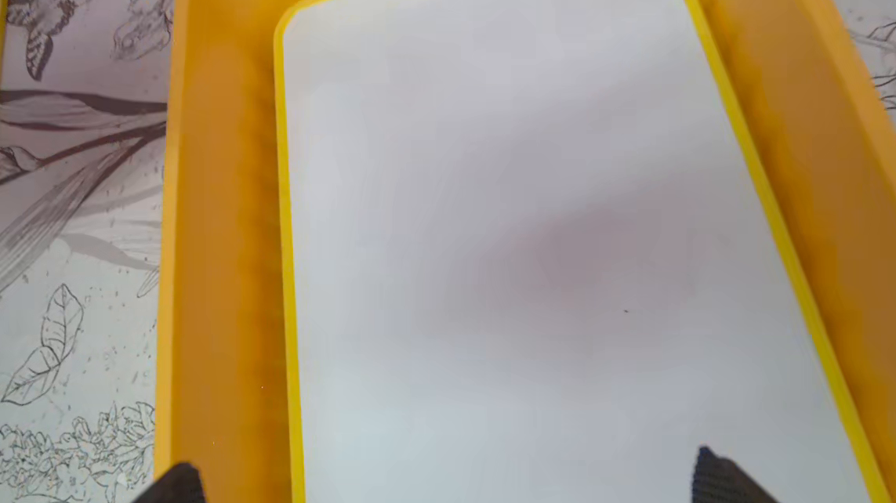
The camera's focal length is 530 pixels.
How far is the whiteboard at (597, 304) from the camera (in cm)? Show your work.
Actual size ≈ 21.7 cm
Edges: (299, 407), (775, 243)
Apparent size = √((775 − 299)² + (407 − 243)²) = 503 px
Distance from the camera = focal length × actual size / apparent size = 530 × 21.7 / 503 = 22.9 cm
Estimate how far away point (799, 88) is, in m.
0.185
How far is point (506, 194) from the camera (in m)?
0.247
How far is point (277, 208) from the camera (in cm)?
27.4
